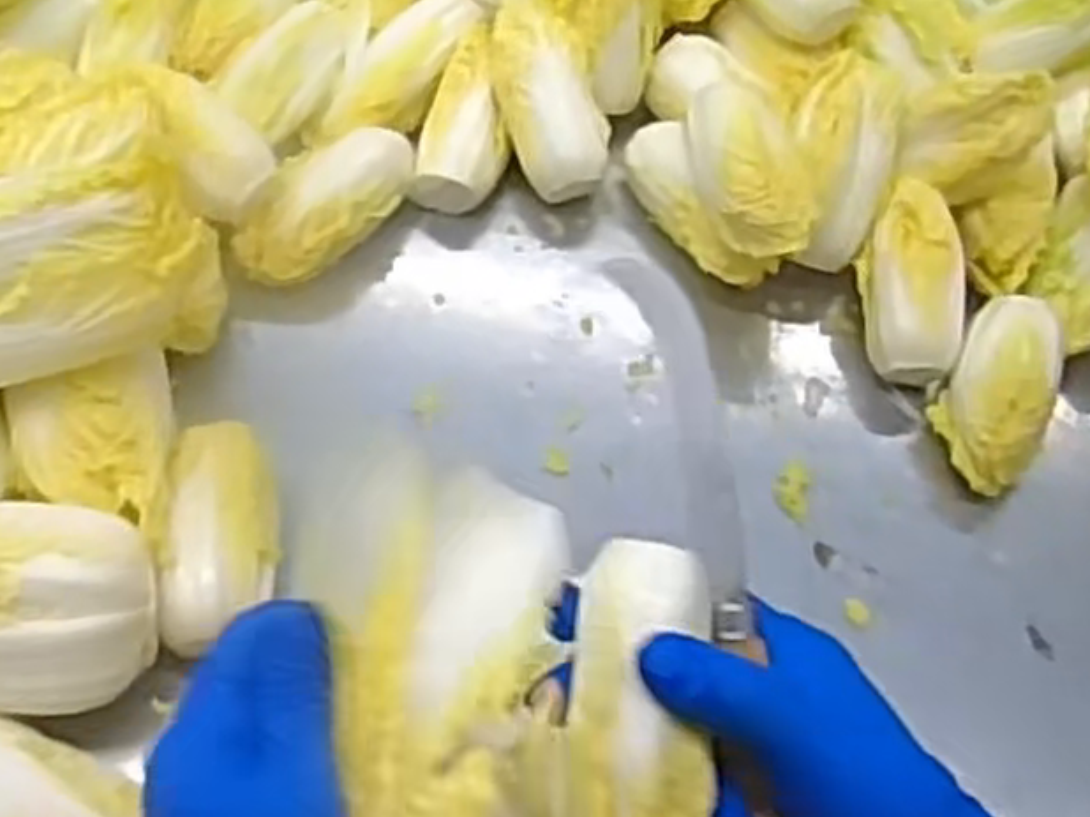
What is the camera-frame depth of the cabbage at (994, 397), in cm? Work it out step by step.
Opposite edges: (1048, 305), (960, 479)
True span parallel to the image plane ≈ 9.6 cm
Span in pixels = √((1048 − 960)² + (479 − 305)²) = 195 px
Focal length ≈ 1320 px
Distance from the camera = focal length × true span ÷ span in pixels = 1320 × 9.6 ÷ 195 = 65.0 cm
